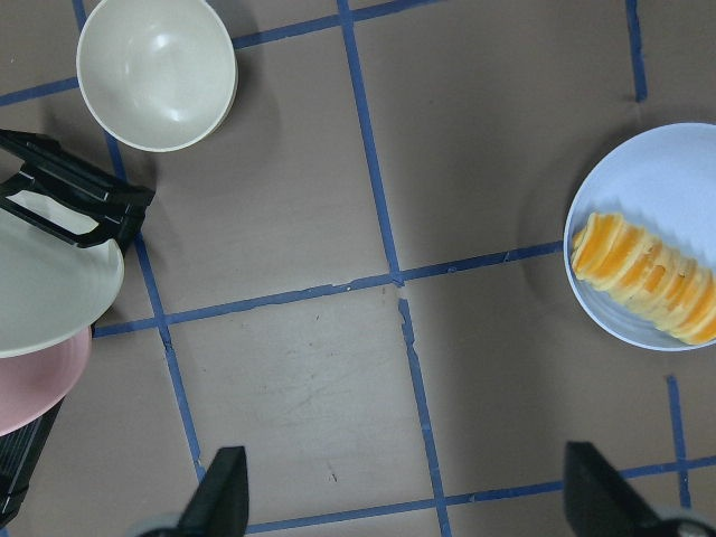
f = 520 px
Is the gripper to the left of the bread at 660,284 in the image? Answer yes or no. yes
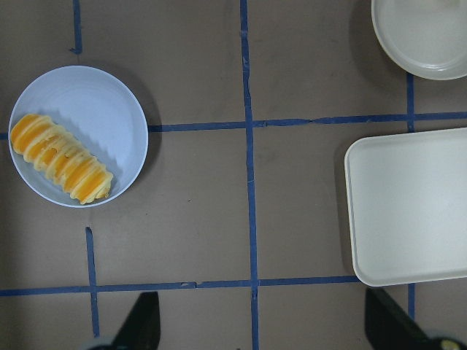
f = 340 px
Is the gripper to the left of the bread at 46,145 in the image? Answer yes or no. no
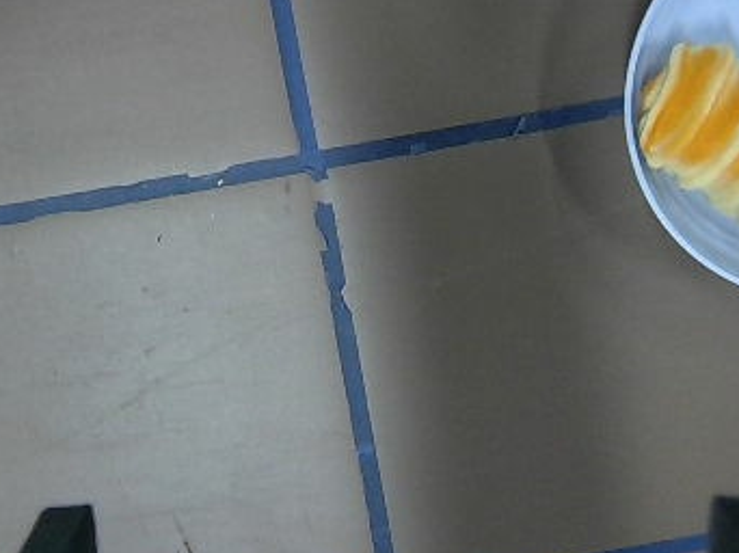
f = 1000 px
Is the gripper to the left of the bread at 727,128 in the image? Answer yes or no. yes
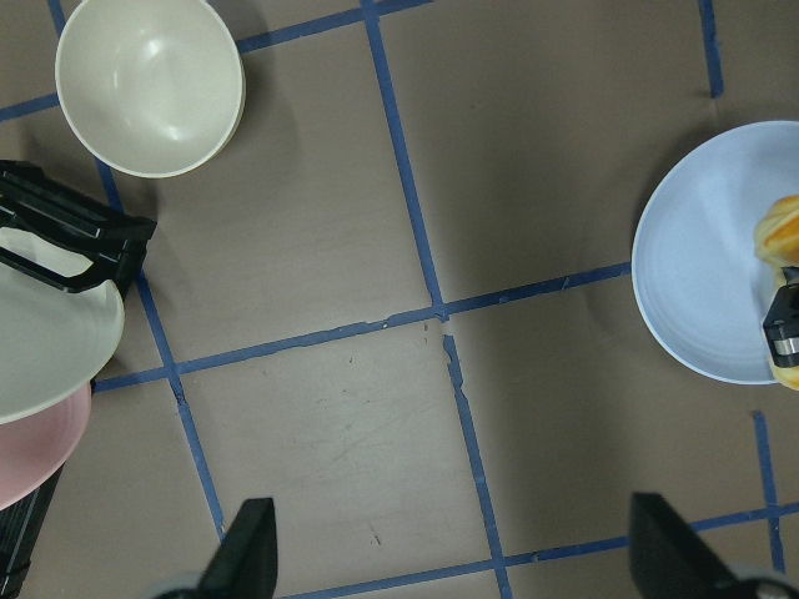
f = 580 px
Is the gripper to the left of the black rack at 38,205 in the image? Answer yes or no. no
